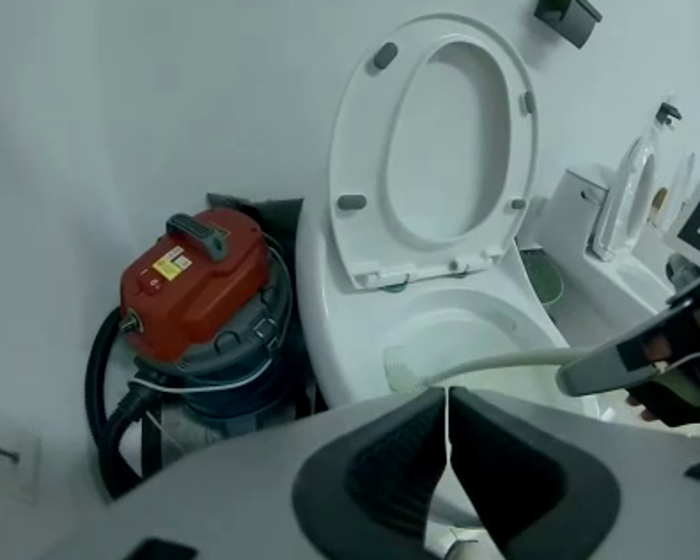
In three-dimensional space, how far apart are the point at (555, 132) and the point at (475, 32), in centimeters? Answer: 73.8 cm
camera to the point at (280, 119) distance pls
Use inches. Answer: I'd estimate 22.7 in.
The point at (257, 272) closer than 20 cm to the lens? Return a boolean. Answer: False
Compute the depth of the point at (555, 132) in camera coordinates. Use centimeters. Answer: Close to 68.9 cm.
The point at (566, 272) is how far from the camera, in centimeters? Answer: About 71.1 cm from the camera.
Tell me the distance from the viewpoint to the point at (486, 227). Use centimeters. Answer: I'd estimate 43.9 cm.
